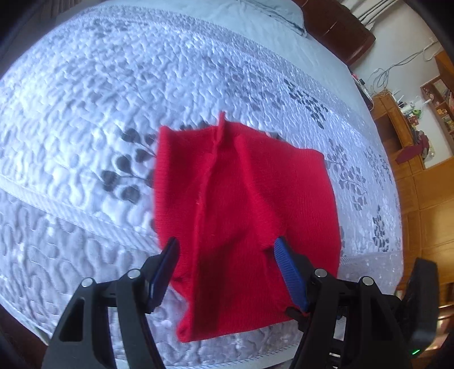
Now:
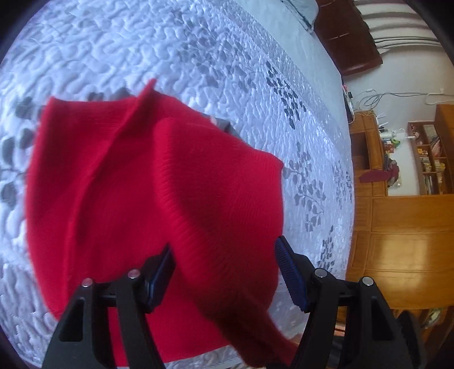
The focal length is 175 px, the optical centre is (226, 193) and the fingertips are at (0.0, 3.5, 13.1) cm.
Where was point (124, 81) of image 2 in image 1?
[200, 116]
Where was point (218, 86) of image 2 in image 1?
[260, 109]
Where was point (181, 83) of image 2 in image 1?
[237, 113]
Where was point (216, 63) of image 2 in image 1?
[251, 92]
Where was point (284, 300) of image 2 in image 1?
[351, 272]
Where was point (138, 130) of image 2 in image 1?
[226, 145]
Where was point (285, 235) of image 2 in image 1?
[339, 213]
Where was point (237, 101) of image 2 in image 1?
[276, 117]
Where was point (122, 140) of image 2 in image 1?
[219, 151]
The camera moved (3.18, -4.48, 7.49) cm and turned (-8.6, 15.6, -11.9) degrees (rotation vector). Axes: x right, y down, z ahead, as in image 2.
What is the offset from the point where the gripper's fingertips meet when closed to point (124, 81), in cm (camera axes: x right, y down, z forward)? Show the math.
In image 1: (200, 116)
Lens distortion: too large to triangulate
Estimated depth: about 12.4 cm
Right of the camera: about -10.1 cm
Down from the camera: about -11.0 cm
Offset = (right, down, depth) - fingertips = (-10.1, -11.0, 12.4) - (0.0, 3.5, 13.1) = (-10.1, -14.5, -0.7) cm
If I closed now, would that point be between the fingertips? no
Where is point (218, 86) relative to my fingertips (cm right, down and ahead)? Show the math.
In image 1: (260, 109)
Lens distortion: too large to triangulate
Estimated depth: about 21.4 cm
Right of the camera: about -1.2 cm
Down from the camera: about -15.2 cm
Offset = (right, down, depth) - fingertips = (-1.2, -15.2, 21.4) - (0.0, 3.5, 13.1) = (-1.2, -18.7, 8.3) cm
If I closed now, would that point be between the fingertips? no
